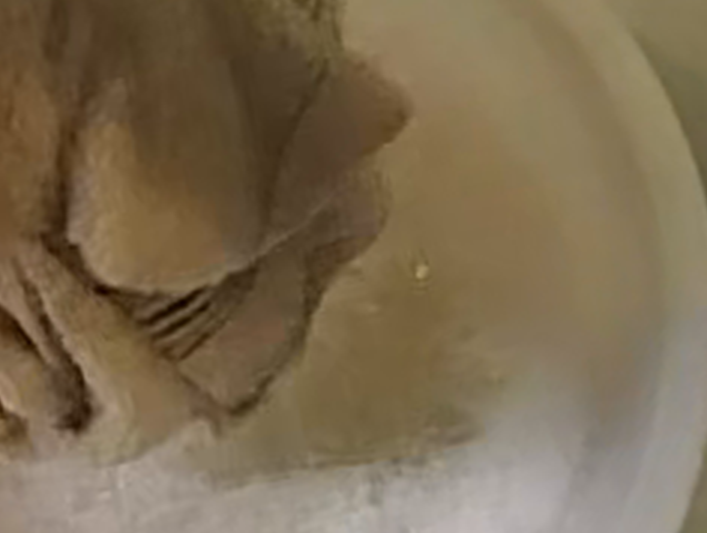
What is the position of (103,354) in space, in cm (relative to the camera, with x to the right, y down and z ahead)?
(-5.3, 1.9, 36.0)

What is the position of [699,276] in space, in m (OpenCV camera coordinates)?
(0.089, 0.002, 0.445)

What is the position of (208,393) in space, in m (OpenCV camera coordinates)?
(-0.033, 0.029, 0.391)

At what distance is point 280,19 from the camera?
1.107 ft

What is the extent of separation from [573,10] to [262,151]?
0.15 m

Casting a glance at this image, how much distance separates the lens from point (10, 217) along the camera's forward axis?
0.33 meters

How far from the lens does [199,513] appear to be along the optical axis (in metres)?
0.49

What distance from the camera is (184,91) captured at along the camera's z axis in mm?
328

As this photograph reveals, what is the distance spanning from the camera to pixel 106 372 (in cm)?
36.2

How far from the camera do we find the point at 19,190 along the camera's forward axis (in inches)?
12.81

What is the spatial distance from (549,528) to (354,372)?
8.5cm

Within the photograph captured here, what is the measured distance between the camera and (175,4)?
323mm

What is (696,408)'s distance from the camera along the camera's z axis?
43.5cm

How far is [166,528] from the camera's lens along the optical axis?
1.602 feet
